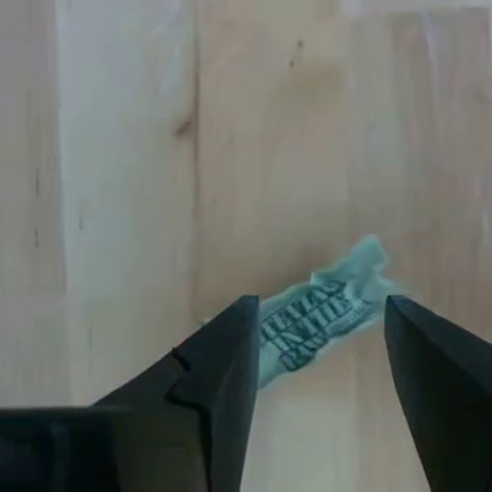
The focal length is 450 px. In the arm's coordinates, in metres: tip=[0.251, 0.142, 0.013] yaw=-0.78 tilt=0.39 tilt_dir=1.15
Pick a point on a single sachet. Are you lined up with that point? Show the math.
Single sachet: pixel (320, 317)
Going straight down, the gripper lands at: (334, 313)
Error right in the picture ≈ -0.004 m
Error up in the picture ≈ -0.001 m
Picture right, in the arm's axes = (cos(yaw), sin(yaw)) = (cos(-0.78), sin(-0.78)) = (0.711, -0.703)
Picture up, in the arm's axes = (-sin(yaw), cos(yaw)) = (0.703, 0.711)
Move = error right × picture right + error up × picture up = -0.004 × (0.711, -0.703) + (-0.001) × (0.703, 0.711) = (-0.004, 0.002) m
New position = tip + move = (0.251, 0.142) + (-0.004, 0.002) = (0.247, 0.144) m
Length of the move = √((-0.004)² + 0.002²) = 0.004 m
Lined up (within 0.02 m)? 0.004 < 0.02, so yes
